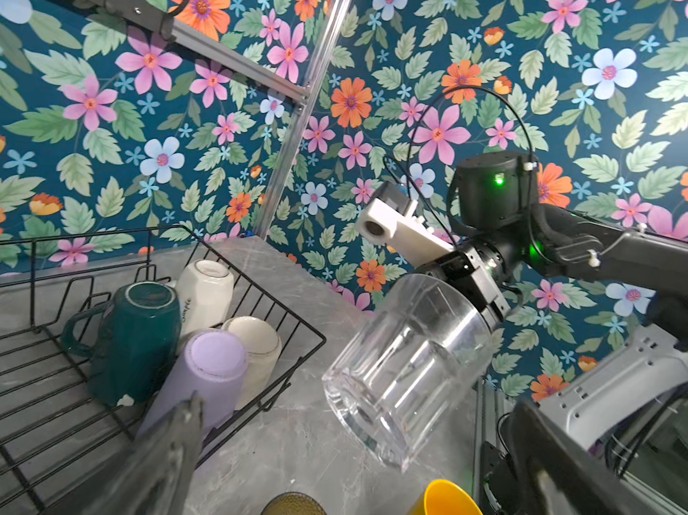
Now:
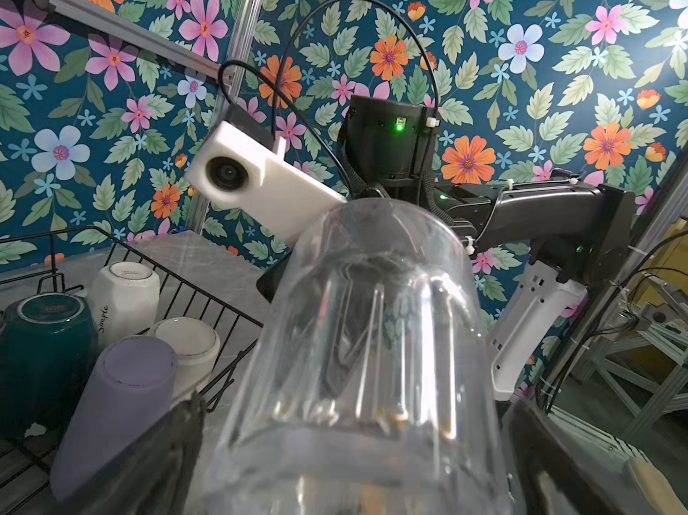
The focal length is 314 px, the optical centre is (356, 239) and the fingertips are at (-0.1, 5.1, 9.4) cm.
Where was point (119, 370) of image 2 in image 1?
[201, 359]
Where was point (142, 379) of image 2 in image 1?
[220, 370]
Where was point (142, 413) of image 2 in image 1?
[216, 401]
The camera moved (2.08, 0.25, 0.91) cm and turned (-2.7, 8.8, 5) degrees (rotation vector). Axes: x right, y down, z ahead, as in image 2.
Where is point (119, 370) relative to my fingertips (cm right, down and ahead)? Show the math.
Match in image 1: (201, 359)
Lens distortion: small
Corrected for the turn = (201, 359) rotated by (2.7, -8.8, -5) degrees = (151, 368)
Parallax in x = 151 - 119 = 32 px
Pixels from centre = 151 - 356 = -205 px
Depth = (focal length * move right - pixels from centre * move ahead) / parallax = (314 * 2.08 - (-205) * 0.91) / 32 = (653.12 - (-186.55)) / 32 = 839.67 / 32 = 26.2 cm
Right of the camera ~ -19.8 cm
Down from the camera ~ 10.3 cm
Offset = (right, down, depth) - fingertips = (-19.8, 10.3, 26.2) - (-0.1, 5.1, 9.4) = (-19.7, 5.2, 16.8) cm
If I closed now, would that point be between the fingertips? no
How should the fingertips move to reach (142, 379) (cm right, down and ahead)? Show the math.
Match in image 1: (220, 370)
Lens distortion: small
Corrected for the turn = (220, 370) rotated by (2.7, -8.8, -5) degrees = (174, 377)
Parallax in x = 174 - 142 = 32 px
Pixels from centre = 174 - 356 = -182 px
Depth = (focal length * move right - pixels from centre * move ahead) / parallax = (314 * 2.08 - (-182) * 0.91) / 32 = (653.12 - (-165.62)) / 32 = 818.74 / 32 = 25.6 cm
Right of the camera ~ -17.4 cm
Down from the camera ~ 10.7 cm
Offset = (right, down, depth) - fingertips = (-17.4, 10.7, 25.6) - (-0.1, 5.1, 9.4) = (-17.3, 5.6, 16.2) cm
If I closed now, would that point be between the fingertips? no
